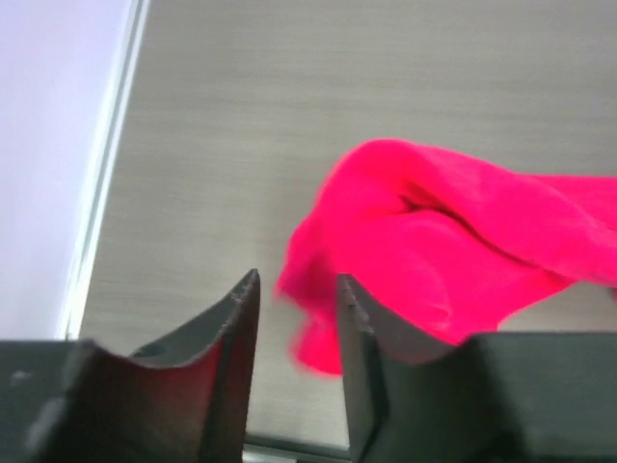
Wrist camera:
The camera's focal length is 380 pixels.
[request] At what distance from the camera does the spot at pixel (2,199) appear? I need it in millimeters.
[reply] It's about 412 mm away.
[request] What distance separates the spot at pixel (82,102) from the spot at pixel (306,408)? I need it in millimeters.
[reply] My estimate is 484 mm.
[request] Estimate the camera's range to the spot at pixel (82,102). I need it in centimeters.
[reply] 50.4 cm.
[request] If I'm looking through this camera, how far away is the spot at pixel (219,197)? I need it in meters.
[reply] The camera is 0.466 m from the spot at pixel (219,197).
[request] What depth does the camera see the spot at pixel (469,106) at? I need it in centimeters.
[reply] It's 45.8 cm away.
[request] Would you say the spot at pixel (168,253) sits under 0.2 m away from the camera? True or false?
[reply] False
